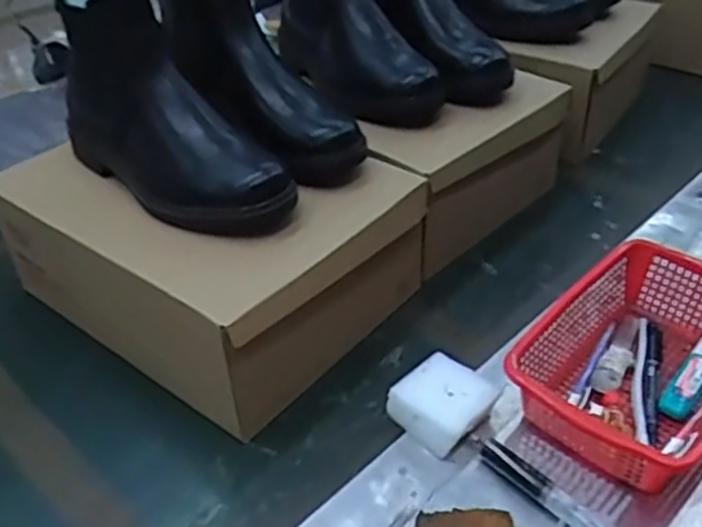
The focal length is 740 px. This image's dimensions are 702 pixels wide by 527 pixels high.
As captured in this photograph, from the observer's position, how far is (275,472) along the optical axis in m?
0.589

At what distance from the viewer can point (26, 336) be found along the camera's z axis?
0.727 metres

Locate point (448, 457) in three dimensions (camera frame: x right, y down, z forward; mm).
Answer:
(75, 149, 571)

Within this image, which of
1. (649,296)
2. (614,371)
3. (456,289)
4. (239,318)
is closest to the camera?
(239,318)

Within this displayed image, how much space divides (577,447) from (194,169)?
15.12 inches

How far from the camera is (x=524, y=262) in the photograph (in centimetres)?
79.9

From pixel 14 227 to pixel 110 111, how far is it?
0.494 feet

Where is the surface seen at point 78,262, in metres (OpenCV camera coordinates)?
(-0.234, -0.001, 0.643)

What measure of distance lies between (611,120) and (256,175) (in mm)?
646

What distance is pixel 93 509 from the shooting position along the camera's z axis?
1.903ft

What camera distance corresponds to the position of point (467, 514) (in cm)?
51.9

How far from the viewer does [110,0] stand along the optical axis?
0.627m

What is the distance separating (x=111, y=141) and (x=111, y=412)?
24.0 centimetres

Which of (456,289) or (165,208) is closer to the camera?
(165,208)

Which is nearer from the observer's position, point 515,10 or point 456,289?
point 456,289

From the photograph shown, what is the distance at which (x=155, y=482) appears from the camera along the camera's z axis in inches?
23.59

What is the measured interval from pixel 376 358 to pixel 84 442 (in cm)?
26.1

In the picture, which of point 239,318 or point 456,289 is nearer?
point 239,318

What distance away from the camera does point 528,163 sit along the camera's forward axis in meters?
0.861

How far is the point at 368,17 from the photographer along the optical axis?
791 millimetres

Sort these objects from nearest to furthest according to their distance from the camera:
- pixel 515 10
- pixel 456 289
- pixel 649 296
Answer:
pixel 649 296, pixel 456 289, pixel 515 10

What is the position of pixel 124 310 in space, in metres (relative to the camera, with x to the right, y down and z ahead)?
(-0.193, 0.040, 0.638)

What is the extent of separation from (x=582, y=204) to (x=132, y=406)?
0.548 m
